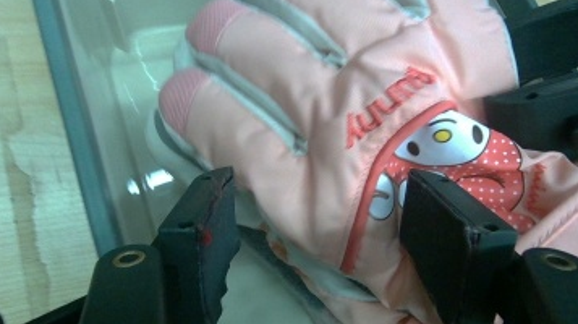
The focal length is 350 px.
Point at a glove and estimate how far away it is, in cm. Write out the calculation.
Location: (324, 94)
Opposite edges: (271, 241), (501, 22)
Apparent size = sqrt((501 - 271)**2 + (241 - 22)**2) = 318 px
Real size ~ 9.6 cm
Distance = focal length * real size / apparent size = 350 * 9.6 / 318 = 10.6 cm
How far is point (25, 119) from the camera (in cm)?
16.9
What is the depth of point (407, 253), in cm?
9.0
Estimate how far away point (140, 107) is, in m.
0.183
